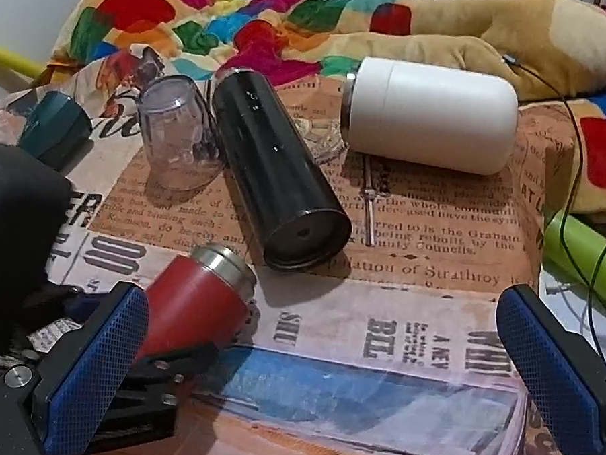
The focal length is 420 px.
**If I'm looking through this camera, how far away is the white flask at column 433, row 125 in centimetres? A rough figure will do. Return JSON.**
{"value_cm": 31}

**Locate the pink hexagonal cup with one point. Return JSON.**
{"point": null}

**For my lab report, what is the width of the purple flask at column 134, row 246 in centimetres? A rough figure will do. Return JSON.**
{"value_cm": null}

